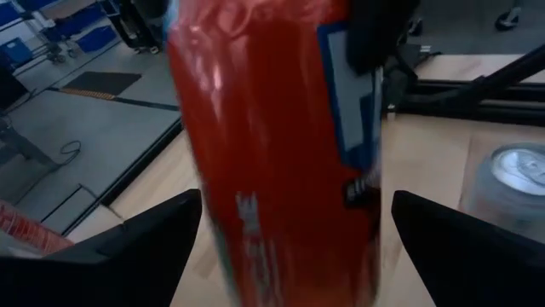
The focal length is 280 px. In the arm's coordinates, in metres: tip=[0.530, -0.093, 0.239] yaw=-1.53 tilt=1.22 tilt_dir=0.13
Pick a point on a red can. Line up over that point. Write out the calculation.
Red can: pixel (265, 128)
Spot straight below the gripper: (299, 203)
Offset right in the image: about -0.001 m
Offset up in the image: about -0.011 m, after correcting for the viewing angle (in raw pixels, the point is above the landing spot)
Image right, in the arm's axes = (cos(yaw), sin(yaw)) = (cos(-1.53), sin(-1.53)) = (0.041, -0.999)
Image up, in the arm's axes = (-sin(yaw), cos(yaw)) = (0.999, 0.041)
Move = offset right * image right + offset up * image up = -0.001 * (0.041, -0.999) + (-0.011) * (0.999, 0.041) = (-0.011, 0.001) m
Target = tip + move = (0.530, -0.093) + (-0.011, 0.001) = (0.519, -0.092) m
Length of the move = sqrt((-0.011)^2 + 0.001^2) = 0.011 m
Lined up already (within 0.02 m)? 0.011 < 0.02, so yes
